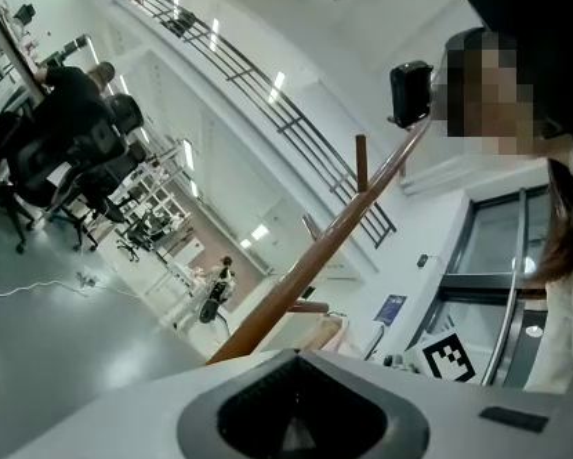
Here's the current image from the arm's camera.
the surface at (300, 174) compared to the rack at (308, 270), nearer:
the rack at (308, 270)
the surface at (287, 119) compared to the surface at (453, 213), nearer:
the surface at (453, 213)
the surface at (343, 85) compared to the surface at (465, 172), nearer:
the surface at (465, 172)
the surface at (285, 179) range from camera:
3.19 m
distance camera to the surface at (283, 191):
3.35 m
